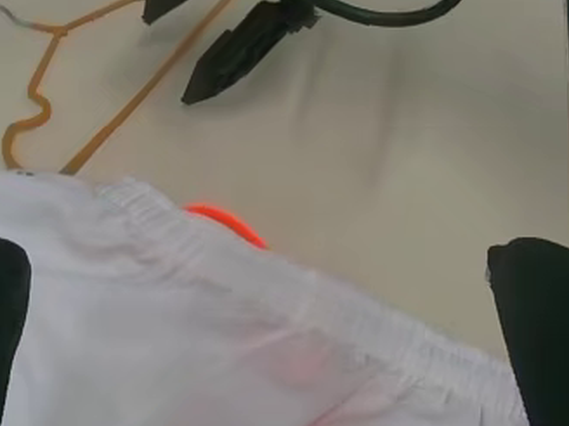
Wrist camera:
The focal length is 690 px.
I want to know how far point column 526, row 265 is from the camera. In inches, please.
3.8 inches
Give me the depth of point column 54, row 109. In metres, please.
0.378 metres
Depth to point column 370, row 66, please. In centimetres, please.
43.7 centimetres
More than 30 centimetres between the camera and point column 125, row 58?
Yes
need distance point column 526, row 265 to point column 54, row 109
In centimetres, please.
33.1 centimetres
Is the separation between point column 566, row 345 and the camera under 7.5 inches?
Yes
